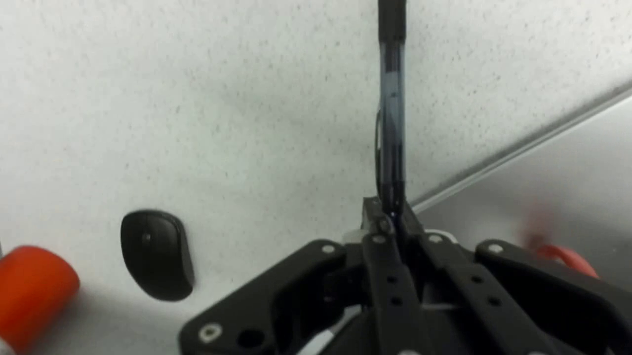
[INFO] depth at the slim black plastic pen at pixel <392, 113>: 154 millimetres
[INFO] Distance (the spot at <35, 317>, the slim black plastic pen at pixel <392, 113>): 429 millimetres
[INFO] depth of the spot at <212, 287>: 405 millimetres
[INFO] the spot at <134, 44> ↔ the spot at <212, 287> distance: 261 millimetres
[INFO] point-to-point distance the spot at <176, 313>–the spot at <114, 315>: 87 millimetres
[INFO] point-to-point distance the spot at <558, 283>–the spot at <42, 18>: 349 millimetres
